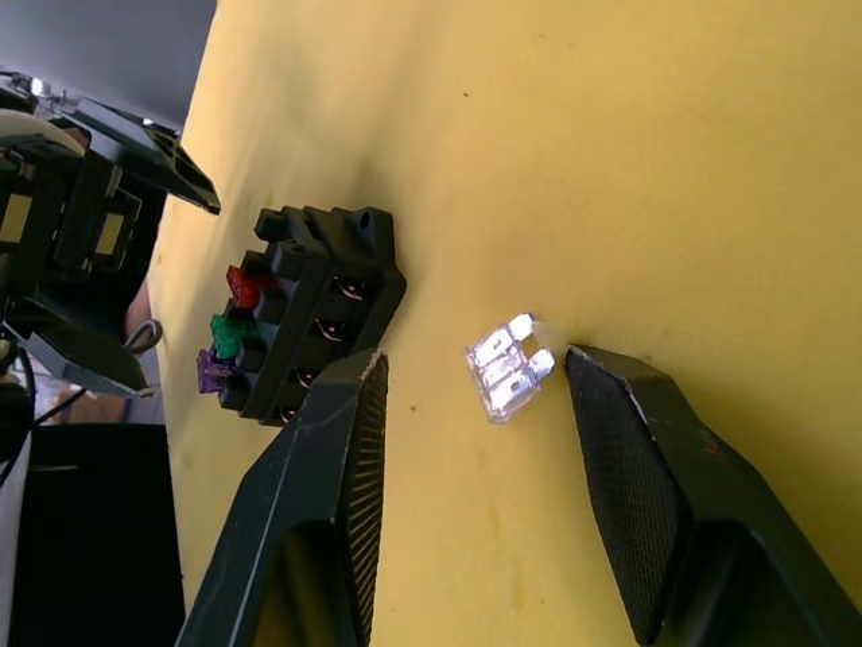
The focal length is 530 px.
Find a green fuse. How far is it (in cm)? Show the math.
Location: (229, 330)
Opposite edges: (214, 338), (256, 330)
Span in the image = √((256 − 214)² + (338 − 330)²) = 43 px
Real span ≈ 1.4 cm
Depth = focal length × real span / span in the image = 530 × 1.4 / 43 = 17.3 cm
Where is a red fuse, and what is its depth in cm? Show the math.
Location: (244, 283)
Opposite edges: (243, 306), (252, 273)
Span in the image = √((252 − 243)² + (306 − 273)²) = 34 px
Real span ≈ 1.0 cm
Depth = focal length × real span / span in the image = 530 × 1.0 / 34 = 15.6 cm
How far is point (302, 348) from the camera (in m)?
0.156
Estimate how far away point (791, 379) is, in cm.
7.5
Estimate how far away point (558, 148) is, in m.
0.111
